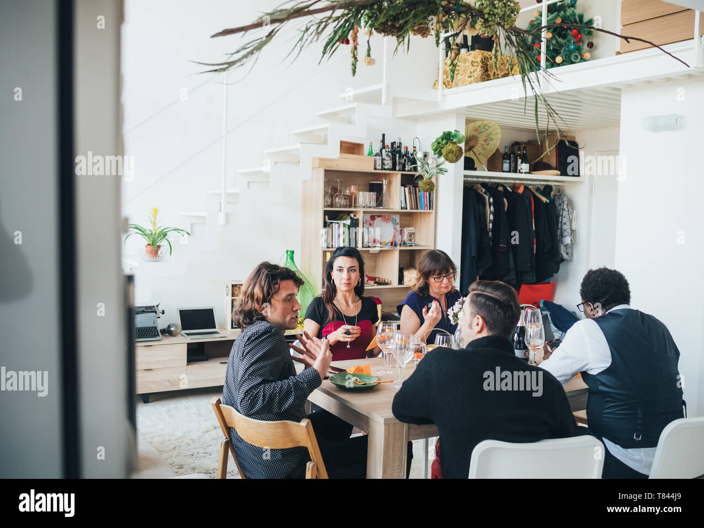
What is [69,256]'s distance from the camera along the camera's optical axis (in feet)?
2.60

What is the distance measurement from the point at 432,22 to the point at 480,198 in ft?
14.7

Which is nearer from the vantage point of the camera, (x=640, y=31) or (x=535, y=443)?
(x=535, y=443)

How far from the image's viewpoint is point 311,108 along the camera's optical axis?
18.5ft

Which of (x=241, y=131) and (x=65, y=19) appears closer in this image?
(x=65, y=19)

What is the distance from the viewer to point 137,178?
4795 millimetres

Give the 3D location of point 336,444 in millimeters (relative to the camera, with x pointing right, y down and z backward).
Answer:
(-63, 738, -2383)

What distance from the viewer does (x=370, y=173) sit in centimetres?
571

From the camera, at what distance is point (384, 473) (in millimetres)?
2034

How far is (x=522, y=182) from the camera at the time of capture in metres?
6.55

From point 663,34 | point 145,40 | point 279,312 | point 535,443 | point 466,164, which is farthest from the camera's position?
point 466,164

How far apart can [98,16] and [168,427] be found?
365 centimetres

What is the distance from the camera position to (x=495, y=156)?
642cm

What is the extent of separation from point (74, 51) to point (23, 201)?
22 centimetres

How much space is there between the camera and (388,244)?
5568 mm

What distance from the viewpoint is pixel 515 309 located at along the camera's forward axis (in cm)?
199

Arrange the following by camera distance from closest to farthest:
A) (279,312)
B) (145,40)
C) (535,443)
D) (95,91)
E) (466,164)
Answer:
(95,91), (535,443), (279,312), (145,40), (466,164)

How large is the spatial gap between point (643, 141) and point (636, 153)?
0.32 feet

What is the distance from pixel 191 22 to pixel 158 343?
2.62 meters

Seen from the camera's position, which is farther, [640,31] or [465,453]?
[640,31]

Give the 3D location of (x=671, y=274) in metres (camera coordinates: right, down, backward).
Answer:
(2.22, 0.07, -4.06)

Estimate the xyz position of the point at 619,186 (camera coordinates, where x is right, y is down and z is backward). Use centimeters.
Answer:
(200, -58, -437)

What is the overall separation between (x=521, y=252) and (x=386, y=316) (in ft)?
5.54
